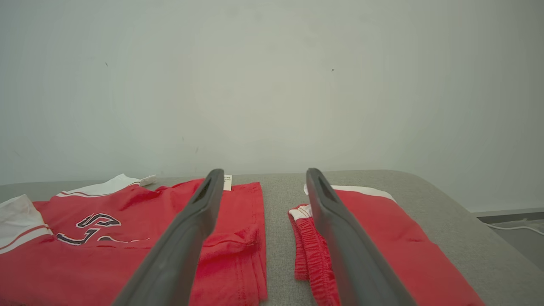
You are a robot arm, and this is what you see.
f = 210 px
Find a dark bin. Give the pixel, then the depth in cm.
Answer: I can't spot any dark bin.
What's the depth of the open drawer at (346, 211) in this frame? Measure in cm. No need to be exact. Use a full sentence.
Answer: I don't see the open drawer anywhere in the frame.
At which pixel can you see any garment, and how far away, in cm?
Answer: (128, 238), 26 cm
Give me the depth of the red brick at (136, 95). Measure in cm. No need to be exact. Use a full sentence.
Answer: I can't spot any red brick.
